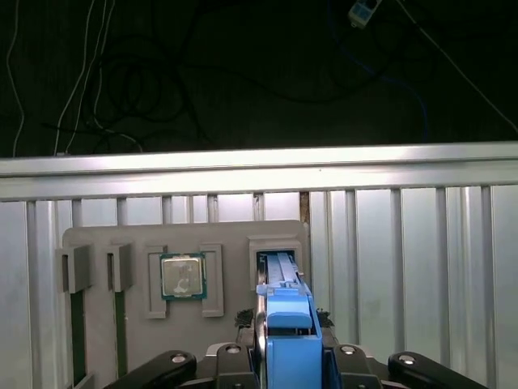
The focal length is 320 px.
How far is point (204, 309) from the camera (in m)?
0.262
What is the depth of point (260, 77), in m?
1.102
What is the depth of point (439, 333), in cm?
27.9
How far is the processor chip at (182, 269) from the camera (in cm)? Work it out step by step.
Actual span ≈ 3.6 cm
Endpoints: (182, 254), (183, 298)
Span in the image = √((183 - 182)² + (298 - 254)²) = 44 px
Depth = focal length × actual span / span in the image = 320 × 3.6 / 44 = 26.2 cm
